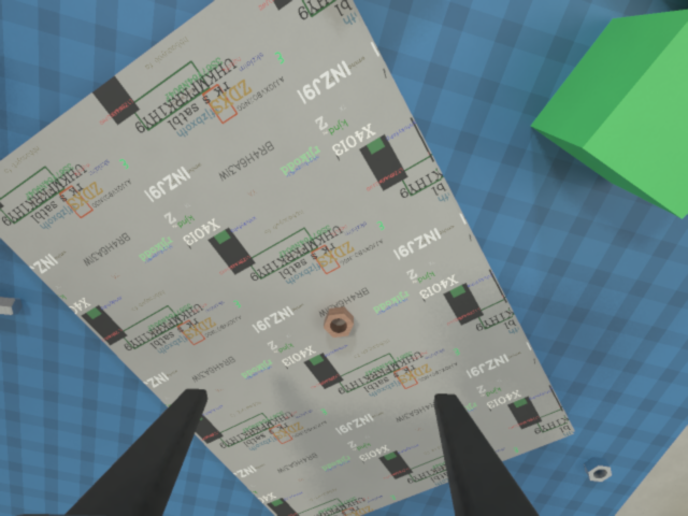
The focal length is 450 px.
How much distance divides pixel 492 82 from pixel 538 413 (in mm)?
131

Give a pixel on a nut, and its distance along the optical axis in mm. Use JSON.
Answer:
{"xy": [341, 328], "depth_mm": 165}

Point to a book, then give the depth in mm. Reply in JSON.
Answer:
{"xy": [268, 234], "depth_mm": 152}

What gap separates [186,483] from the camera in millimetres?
218

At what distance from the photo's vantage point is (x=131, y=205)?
148 mm

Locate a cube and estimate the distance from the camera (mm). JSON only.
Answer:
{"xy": [630, 109], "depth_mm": 109}

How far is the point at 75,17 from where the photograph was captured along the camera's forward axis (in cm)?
13.4

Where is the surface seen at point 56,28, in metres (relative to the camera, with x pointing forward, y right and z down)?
(0.135, -0.087, -0.069)

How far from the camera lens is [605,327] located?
177mm

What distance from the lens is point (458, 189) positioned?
0.15 metres

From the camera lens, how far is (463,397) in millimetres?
180

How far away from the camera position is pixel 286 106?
134 millimetres

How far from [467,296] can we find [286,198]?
0.239ft

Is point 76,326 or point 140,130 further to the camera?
point 76,326

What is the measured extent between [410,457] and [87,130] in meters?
0.18

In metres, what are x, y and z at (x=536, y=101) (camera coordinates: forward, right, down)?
(0.142, 0.061, -0.050)

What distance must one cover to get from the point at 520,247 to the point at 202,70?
0.401 feet

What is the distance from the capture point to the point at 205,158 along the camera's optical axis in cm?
14.1

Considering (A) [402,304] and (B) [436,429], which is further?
(B) [436,429]
